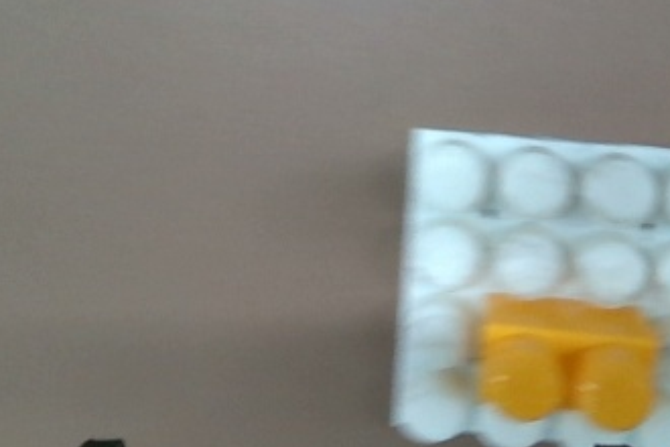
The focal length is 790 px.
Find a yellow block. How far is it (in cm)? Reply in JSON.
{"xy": [553, 356], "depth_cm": 27.9}
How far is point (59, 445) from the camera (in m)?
0.364
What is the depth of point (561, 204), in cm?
30.4
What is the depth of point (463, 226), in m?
0.312
